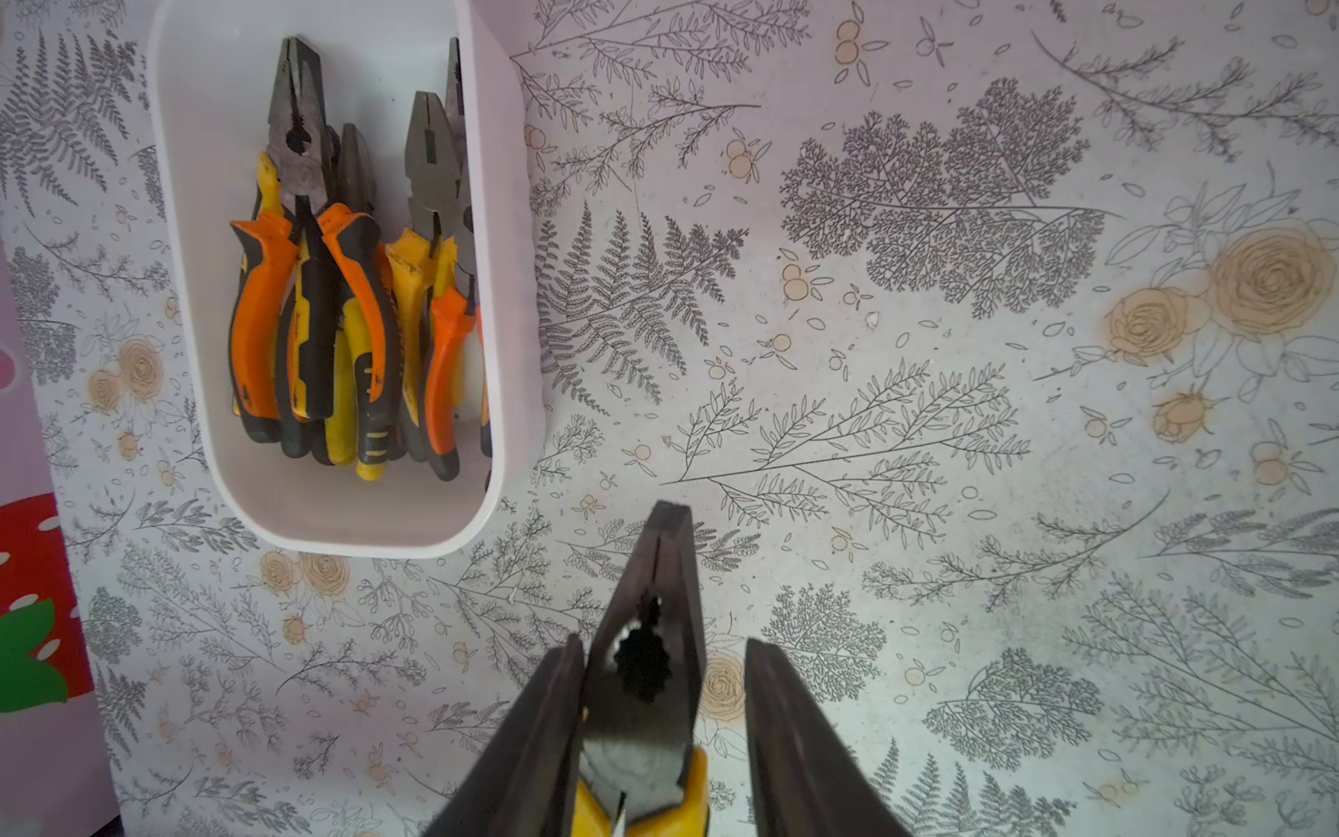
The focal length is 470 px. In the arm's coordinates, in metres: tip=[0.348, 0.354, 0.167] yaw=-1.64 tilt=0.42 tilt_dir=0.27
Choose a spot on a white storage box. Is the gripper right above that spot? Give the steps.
White storage box: pixel (209, 218)
Going straight down, the gripper lands at: (661, 679)
Error right in the image: about -0.234 m
Error up in the image: about 0.125 m
Image right, in the arm's axes = (cos(yaw), sin(yaw)) = (cos(-1.64), sin(-1.64)) = (-0.069, -0.998)
Image up, in the arm's axes = (-sin(yaw), cos(yaw)) = (0.998, -0.069)
Move = error right * image right + error up * image up = -0.234 * (-0.069, -0.998) + 0.125 * (0.998, -0.069) = (0.141, 0.225) m
New position = tip + move = (0.348, 0.354) + (0.141, 0.225) = (0.489, 0.579) m
Length of the move = sqrt(0.141^2 + 0.225^2) = 0.266 m
Lined up (within 0.02 m)? 0.266 >= 0.02, so no
